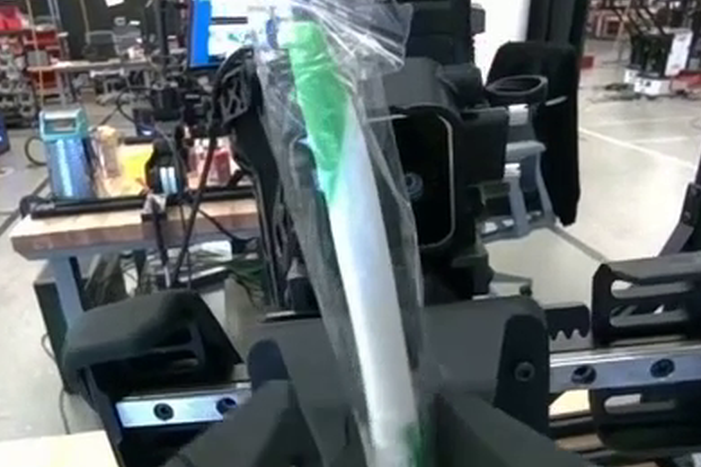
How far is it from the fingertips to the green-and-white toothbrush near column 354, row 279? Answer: 2.9 cm
